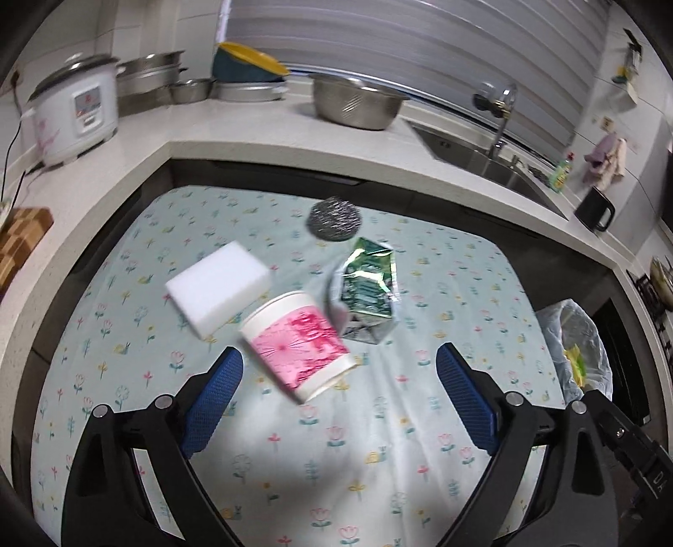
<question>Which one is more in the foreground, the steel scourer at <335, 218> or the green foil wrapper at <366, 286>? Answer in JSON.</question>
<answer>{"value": "green foil wrapper"}</answer>
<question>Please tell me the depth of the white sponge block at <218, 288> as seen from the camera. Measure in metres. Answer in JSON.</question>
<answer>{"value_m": 0.236}</answer>
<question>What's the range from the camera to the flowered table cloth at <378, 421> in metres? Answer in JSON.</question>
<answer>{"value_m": 0.205}</answer>
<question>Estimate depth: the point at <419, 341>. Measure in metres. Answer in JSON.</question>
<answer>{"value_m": 0.272}</answer>
